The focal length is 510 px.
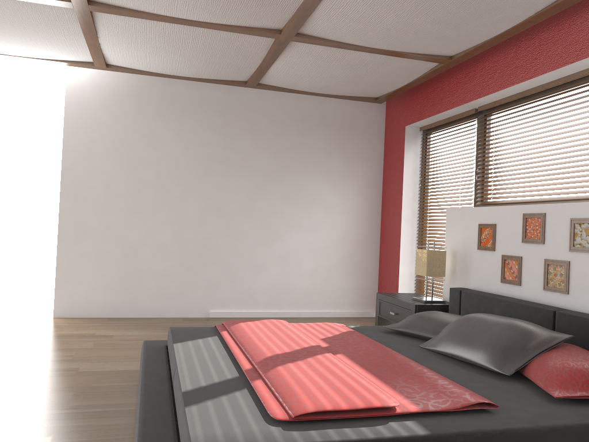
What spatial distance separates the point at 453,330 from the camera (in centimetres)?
282

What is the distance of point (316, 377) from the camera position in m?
2.09

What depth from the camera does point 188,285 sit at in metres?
5.27

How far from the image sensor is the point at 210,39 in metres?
3.82

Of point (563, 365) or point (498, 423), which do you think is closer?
point (498, 423)

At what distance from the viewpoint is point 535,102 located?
12.4ft

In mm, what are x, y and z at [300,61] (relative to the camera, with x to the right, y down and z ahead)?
(50, -1321, 4237)

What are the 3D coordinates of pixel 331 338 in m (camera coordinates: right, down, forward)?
(0.22, 0.68, 2.97)

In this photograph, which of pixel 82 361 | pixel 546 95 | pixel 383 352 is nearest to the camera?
pixel 383 352

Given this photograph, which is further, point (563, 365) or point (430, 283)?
point (430, 283)

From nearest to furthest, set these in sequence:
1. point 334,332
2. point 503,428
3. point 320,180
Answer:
point 503,428 → point 334,332 → point 320,180

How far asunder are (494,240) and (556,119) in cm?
95

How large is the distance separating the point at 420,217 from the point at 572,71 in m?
2.23

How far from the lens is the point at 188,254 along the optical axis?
5269 mm

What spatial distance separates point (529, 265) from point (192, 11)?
2773 mm

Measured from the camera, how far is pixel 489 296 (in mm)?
3486

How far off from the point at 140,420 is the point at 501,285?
268 centimetres

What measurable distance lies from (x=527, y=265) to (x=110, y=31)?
3.41 metres

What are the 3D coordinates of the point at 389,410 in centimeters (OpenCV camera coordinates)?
(34, 67, 181)

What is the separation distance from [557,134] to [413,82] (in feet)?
4.93

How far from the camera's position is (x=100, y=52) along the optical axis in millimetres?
4255

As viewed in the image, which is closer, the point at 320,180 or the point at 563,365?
the point at 563,365

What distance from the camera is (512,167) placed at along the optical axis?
4103mm
